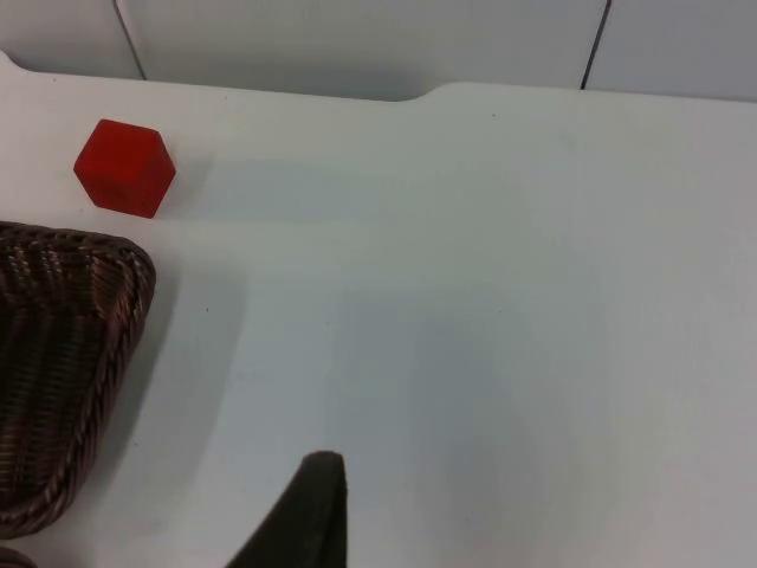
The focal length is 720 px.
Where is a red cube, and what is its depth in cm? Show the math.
Location: (124, 168)
Edge pixels: (78, 156), (172, 179)
Apparent span = √((172 - 78)² + (179 - 156)²) = 97 px
Actual span ≈ 7.0 cm
Depth = focal length · actual span / apparent span = 720 · 7.0 / 97 = 52.0 cm
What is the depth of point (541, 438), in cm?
47.2
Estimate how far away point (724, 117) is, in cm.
60.3
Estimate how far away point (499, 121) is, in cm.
60.7
